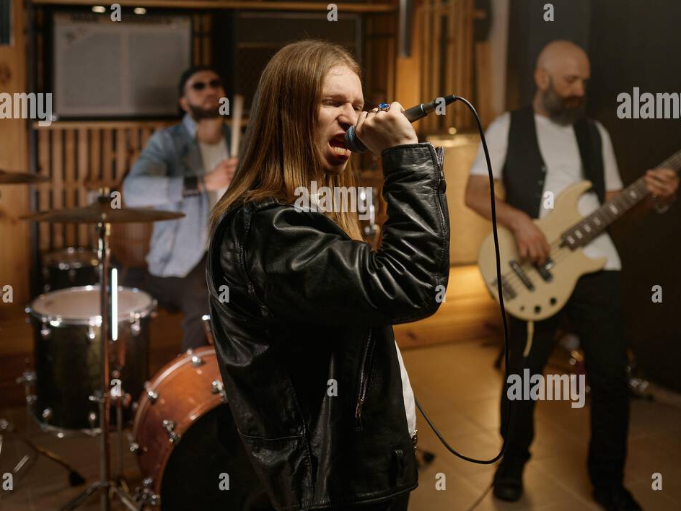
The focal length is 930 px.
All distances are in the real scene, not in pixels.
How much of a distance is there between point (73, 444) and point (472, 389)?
2.12 metres

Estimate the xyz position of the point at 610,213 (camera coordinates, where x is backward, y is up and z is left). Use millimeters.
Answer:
(-3820, 171, -1111)

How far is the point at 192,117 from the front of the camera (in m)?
4.80

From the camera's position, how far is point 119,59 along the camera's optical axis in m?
5.25

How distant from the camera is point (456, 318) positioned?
5.87 meters

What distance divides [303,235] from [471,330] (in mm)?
4283

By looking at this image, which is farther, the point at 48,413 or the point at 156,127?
the point at 156,127

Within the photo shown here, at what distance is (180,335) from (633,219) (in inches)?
97.2

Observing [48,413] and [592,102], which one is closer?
[48,413]

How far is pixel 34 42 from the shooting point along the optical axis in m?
5.30

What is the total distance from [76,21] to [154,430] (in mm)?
2738

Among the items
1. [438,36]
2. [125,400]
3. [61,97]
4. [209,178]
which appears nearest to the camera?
[125,400]

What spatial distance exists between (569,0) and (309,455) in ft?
13.3

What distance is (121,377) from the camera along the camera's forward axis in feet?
12.7

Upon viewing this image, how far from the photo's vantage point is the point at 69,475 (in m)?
3.99

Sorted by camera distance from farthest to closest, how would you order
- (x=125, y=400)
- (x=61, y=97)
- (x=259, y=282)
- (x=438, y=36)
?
(x=438, y=36) > (x=61, y=97) > (x=125, y=400) > (x=259, y=282)

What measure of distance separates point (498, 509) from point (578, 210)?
1.28 meters

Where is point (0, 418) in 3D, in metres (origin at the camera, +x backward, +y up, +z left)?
(-4.69, -0.82, 1.72)

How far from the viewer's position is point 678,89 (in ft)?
16.0

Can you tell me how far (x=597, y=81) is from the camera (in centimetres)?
531

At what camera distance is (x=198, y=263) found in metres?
4.59

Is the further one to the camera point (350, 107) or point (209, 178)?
point (209, 178)

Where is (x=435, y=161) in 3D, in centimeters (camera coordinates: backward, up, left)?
(-185, 19, -19)
